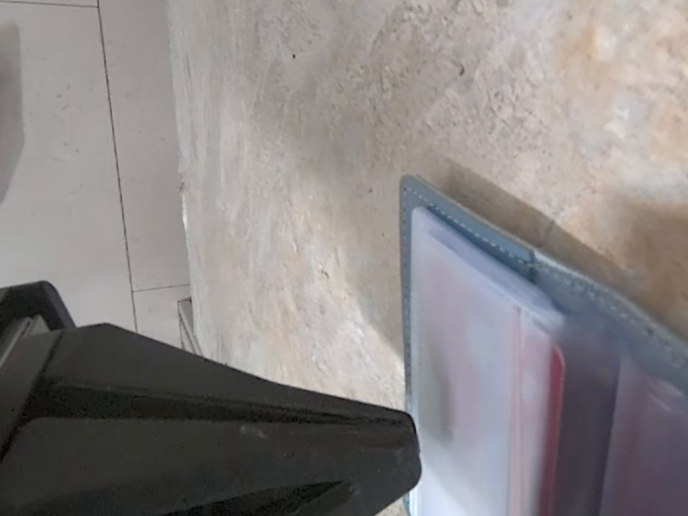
Which of the two, the surface at (x=629, y=189) or the surface at (x=46, y=395), is further from the camera?
the surface at (x=46, y=395)
Say the depth of the surface at (x=521, y=436).
129 millimetres
What distance is the surface at (x=141, y=439) from the camera at?
144 millimetres
The surface at (x=629, y=290) or the surface at (x=18, y=228), which one's closer?
the surface at (x=629, y=290)
How far apart, point to point, are the surface at (x=177, y=167) and the surface at (x=18, y=228)?
134 millimetres
